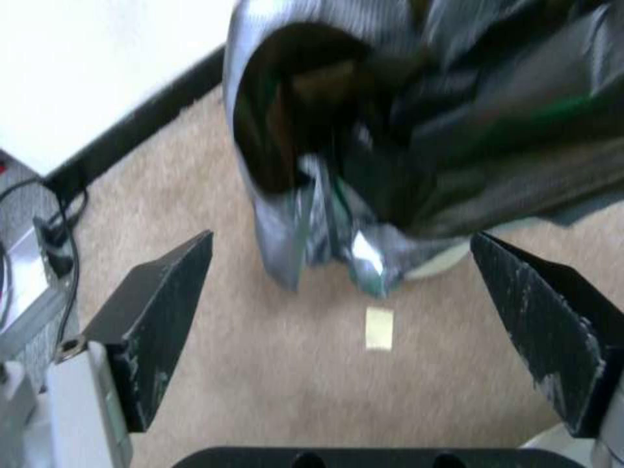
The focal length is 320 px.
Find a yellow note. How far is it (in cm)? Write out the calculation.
Location: (379, 328)
Opposite edges: (364, 328), (393, 329)
Size in pixels = sqrt((393 - 364)^2 + (329 - 328)^2) = 29 px
Actual size: about 3.7 cm
Depth = focal length * actual size / size in pixels = 320 * 3.7 / 29 = 40.8 cm
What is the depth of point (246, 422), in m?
0.43
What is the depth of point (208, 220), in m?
0.55
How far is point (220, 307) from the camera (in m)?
0.49
